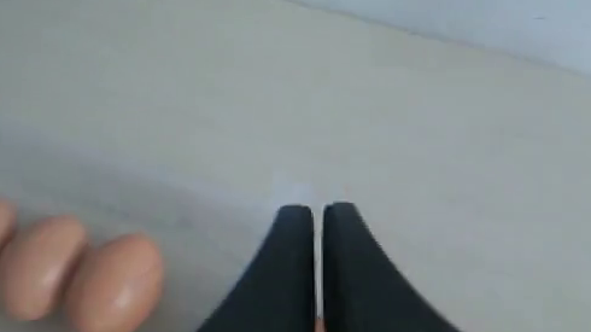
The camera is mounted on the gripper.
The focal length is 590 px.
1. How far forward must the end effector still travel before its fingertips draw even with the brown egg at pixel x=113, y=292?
136 millimeters
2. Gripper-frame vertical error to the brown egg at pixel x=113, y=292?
Down 122 millimeters
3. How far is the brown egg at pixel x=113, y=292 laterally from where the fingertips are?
Left 94 millimeters
